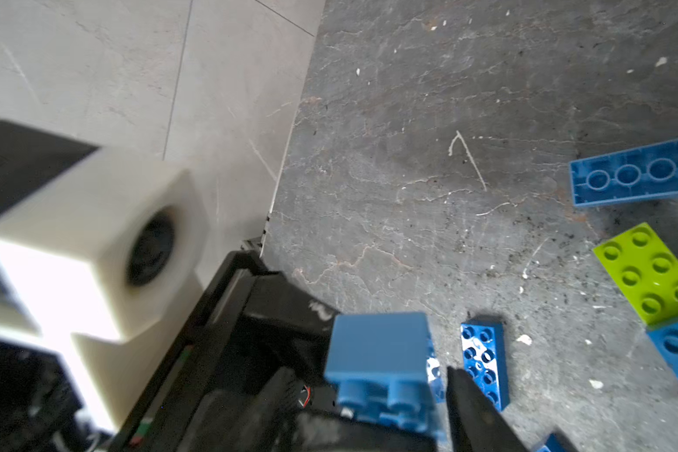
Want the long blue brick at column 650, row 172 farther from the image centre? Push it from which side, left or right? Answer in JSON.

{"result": "left"}

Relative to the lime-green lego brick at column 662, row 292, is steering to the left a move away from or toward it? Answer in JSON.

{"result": "away from"}

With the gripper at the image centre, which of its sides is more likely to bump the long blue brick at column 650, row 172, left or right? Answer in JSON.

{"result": "right"}

